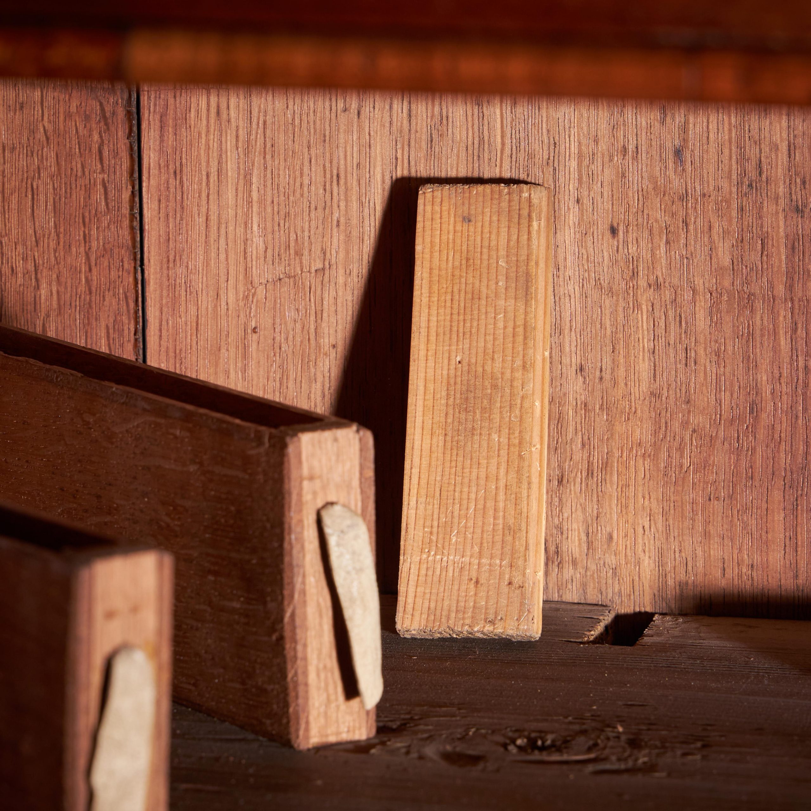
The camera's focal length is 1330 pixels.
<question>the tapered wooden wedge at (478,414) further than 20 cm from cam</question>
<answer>Yes</answer>
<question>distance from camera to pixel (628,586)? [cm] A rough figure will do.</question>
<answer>34 cm</answer>
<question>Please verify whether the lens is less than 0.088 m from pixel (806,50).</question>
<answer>No</answer>
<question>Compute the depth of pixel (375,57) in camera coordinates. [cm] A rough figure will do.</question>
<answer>19 cm</answer>
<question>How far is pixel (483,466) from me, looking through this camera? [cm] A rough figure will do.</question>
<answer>31 cm</answer>
